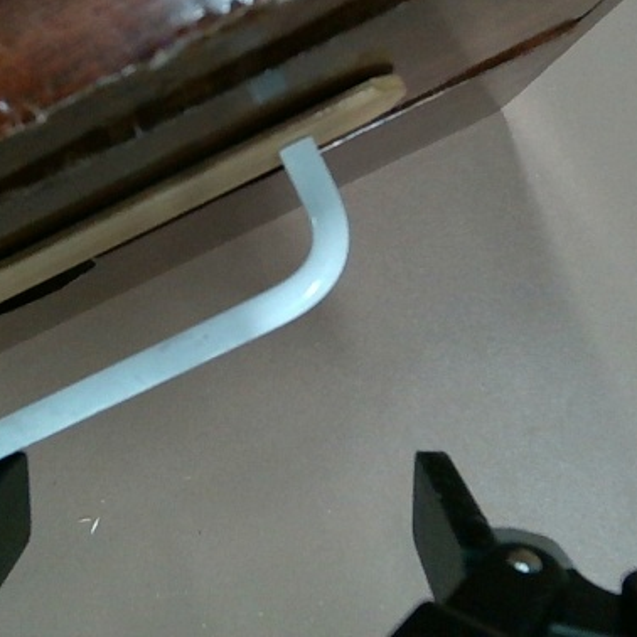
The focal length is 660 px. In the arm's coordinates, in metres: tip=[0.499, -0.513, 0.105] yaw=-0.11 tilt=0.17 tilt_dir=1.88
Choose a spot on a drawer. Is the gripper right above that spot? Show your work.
Drawer: pixel (56, 258)
Going straight down, the gripper lands at: (259, 404)
Error right in the image ≈ -0.026 m
Error up in the image ≈ 0.056 m
Image right, in the arm's axes = (cos(yaw), sin(yaw)) = (cos(-0.11), sin(-0.11)) = (0.994, -0.110)
Image up, in the arm's axes = (-sin(yaw), cos(yaw)) = (0.110, 0.994)
Move = error right · image right + error up · image up = -0.026 · (0.994, -0.110) + 0.056 · (0.110, 0.994) = (-0.020, 0.059) m
Target = tip + move = (0.499, -0.513) + (-0.020, 0.059) = (0.479, -0.454) m
Distance to move = √((-0.020)² + 0.059²) = 0.062 m
Lined up (within 0.02 m)? 0.062 ≥ 0.02, so no
